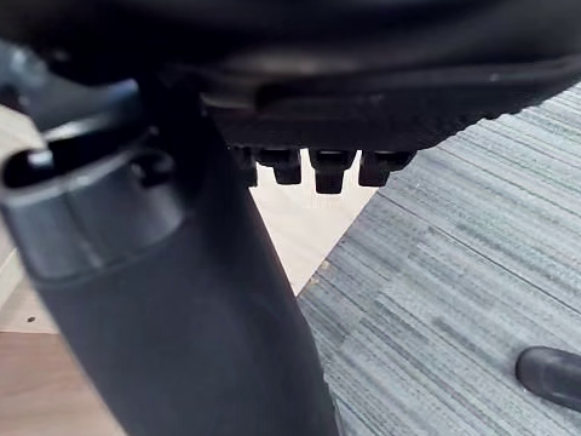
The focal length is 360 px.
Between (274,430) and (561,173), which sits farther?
(561,173)

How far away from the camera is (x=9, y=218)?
5.1 centimetres

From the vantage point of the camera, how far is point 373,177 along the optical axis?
0.13 m

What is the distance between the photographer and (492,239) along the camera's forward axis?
53.8 cm

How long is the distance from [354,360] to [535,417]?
25.4 centimetres

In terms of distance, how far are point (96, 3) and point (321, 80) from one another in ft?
0.09

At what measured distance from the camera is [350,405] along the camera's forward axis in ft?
1.84

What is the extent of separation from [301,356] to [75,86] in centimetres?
6.3

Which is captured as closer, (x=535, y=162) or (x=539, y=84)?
(x=539, y=84)

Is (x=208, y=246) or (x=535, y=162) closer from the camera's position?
(x=208, y=246)

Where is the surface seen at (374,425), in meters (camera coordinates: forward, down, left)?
(0.539, 0.315, -0.128)

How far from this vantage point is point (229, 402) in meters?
0.07

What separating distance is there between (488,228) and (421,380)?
0.825 feet

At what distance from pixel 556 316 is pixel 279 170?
0.53 m

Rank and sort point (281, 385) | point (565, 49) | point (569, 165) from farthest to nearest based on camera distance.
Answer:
point (569, 165) → point (281, 385) → point (565, 49)

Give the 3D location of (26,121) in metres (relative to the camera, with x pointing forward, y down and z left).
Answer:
(0.203, -0.051, 0.140)

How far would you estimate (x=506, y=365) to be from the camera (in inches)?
19.26

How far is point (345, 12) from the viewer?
44 mm

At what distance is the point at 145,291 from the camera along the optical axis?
55 mm

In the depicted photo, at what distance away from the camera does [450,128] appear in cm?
7.4

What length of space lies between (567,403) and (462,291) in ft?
0.60

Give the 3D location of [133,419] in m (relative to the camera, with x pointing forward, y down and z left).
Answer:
(0.066, 0.036, 0.028)

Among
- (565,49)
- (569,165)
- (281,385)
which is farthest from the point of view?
(569,165)
